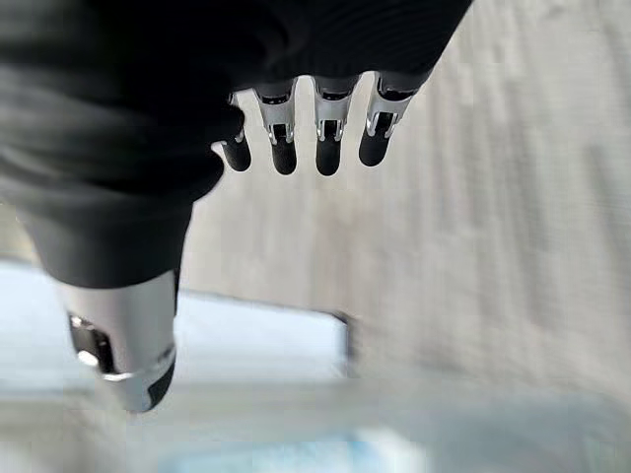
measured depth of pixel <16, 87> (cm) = 5
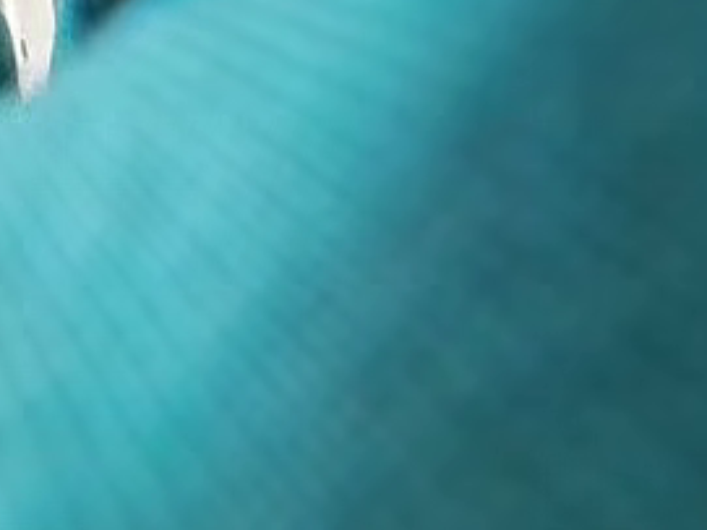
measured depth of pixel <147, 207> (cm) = 7
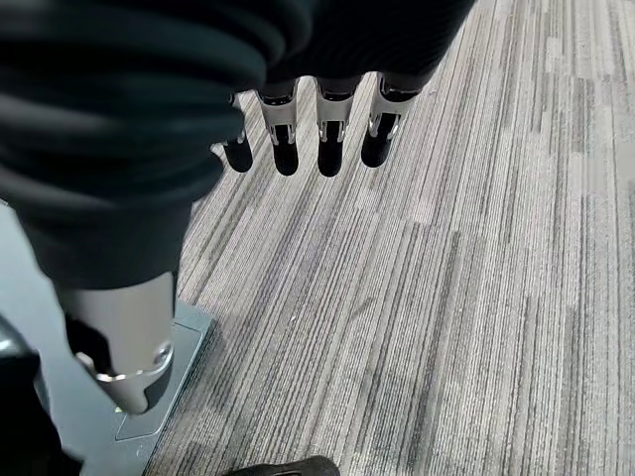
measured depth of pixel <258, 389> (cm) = 44
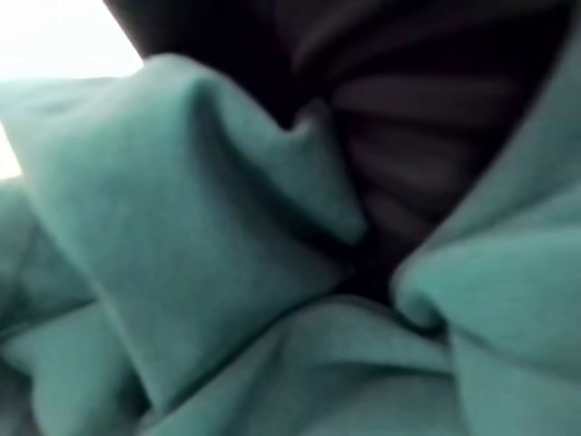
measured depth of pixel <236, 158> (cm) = 7
